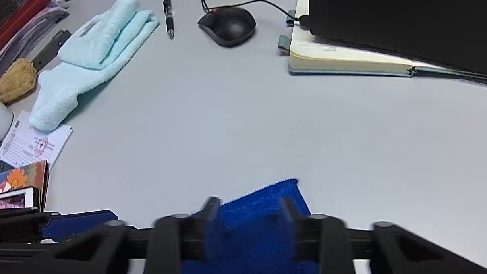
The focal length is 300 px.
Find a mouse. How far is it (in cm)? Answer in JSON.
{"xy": [230, 25], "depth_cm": 39.2}
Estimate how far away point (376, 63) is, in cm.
29.9
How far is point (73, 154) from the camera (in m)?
0.373
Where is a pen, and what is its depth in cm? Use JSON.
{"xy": [167, 6], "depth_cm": 50.4}
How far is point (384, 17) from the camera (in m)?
0.263
